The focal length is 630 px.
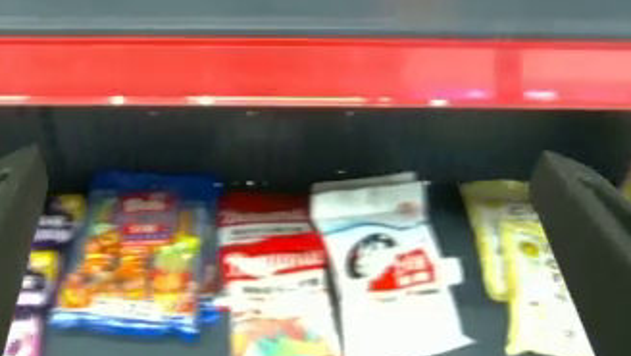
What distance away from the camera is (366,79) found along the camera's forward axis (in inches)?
15.15

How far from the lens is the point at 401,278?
0.72 metres

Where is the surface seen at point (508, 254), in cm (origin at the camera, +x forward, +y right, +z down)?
(77.6, 22.7, 9.3)

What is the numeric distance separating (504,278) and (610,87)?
40.2 cm

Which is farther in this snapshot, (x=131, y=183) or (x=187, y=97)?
(x=131, y=183)

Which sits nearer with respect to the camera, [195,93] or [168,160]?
[195,93]

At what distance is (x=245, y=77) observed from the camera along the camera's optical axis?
377 millimetres

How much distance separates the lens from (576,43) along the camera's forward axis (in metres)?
0.39

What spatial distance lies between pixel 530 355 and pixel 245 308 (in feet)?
1.03

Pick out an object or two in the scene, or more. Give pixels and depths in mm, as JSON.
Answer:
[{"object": "shelf", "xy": [206, 70], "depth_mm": 373}]

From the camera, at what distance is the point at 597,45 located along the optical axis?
0.40m

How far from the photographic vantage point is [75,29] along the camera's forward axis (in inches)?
14.21

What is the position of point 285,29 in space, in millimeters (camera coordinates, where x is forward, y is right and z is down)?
(375, -18, -87)

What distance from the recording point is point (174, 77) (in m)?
0.37

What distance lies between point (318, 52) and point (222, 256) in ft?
1.29

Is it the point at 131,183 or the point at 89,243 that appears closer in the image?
the point at 89,243

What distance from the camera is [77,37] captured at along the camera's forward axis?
0.36 m

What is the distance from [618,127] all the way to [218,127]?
50.9 cm
